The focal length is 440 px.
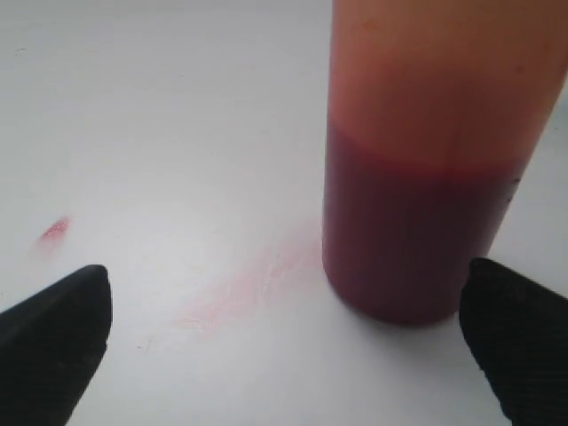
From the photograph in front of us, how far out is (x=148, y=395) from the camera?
16.8cm

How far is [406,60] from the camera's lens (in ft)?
0.355

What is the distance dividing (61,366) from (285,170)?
18.7cm

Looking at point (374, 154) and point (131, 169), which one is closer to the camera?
point (374, 154)

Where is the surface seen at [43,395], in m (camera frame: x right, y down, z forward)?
(-0.043, 0.037, 0.080)

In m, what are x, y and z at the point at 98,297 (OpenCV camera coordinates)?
(-0.041, 0.023, 0.099)

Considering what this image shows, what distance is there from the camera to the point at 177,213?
0.781 ft

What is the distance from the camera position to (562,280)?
0.199 meters

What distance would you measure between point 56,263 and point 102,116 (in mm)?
129

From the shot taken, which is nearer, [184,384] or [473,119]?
[473,119]

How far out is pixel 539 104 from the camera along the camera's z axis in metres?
0.114

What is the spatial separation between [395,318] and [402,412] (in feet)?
0.114

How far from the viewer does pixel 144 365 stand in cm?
17.7

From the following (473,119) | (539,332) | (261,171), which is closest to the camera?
(539,332)

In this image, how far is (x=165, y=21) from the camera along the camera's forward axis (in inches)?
16.79

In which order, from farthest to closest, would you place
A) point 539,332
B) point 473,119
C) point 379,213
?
point 379,213 → point 473,119 → point 539,332

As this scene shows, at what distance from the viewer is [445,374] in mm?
170

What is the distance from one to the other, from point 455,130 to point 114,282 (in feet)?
0.540

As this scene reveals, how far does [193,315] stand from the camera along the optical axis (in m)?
0.193

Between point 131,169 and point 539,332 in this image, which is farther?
point 131,169

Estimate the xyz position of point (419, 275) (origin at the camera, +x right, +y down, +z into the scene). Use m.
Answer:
(0.049, 0.029, 0.157)

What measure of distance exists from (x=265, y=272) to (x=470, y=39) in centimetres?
14.0

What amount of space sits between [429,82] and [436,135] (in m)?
0.015
